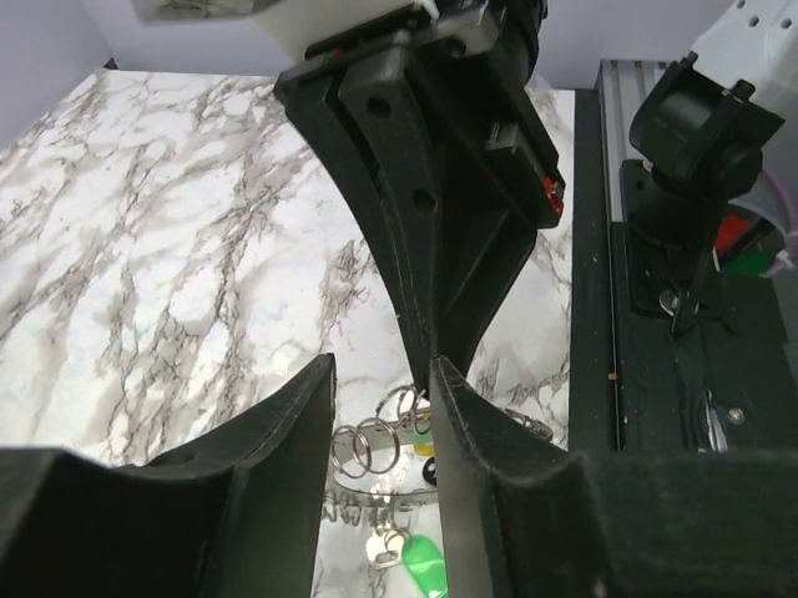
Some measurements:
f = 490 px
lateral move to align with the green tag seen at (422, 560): 1.9 centimeters right
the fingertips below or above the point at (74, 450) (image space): above
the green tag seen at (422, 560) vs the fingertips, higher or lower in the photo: lower
